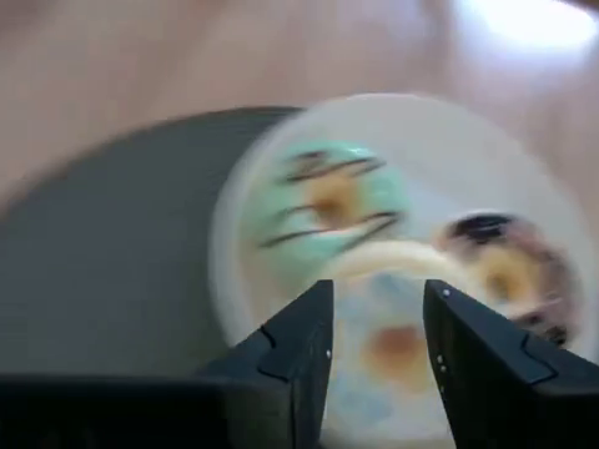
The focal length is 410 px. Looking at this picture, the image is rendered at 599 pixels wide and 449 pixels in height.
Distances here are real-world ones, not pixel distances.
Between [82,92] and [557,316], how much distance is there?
11.35 inches

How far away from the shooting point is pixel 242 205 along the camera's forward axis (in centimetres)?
19.6

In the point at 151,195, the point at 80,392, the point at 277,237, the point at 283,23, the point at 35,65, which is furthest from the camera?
the point at 283,23

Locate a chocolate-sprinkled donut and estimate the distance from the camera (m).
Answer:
(502, 270), 0.187 m

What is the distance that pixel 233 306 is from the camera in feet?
0.585

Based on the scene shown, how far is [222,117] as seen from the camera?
0.253 m

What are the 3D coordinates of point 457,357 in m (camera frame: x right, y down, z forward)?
(0.032, 0.027, 0.078)

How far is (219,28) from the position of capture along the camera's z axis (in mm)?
289

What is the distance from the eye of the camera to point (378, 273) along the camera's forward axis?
14.8cm

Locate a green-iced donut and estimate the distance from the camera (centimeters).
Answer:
(333, 198), 20.3 centimeters

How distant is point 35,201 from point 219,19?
0.174 m

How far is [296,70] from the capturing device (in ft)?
0.923

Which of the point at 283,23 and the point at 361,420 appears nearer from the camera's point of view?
the point at 361,420

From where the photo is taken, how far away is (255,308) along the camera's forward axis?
188mm

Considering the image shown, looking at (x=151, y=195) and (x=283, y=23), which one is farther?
(x=283, y=23)

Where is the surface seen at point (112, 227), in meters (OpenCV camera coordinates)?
(-0.095, 0.002, 0.213)

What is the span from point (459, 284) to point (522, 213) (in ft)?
0.361

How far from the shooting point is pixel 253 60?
280 mm

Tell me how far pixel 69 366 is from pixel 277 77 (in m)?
0.205
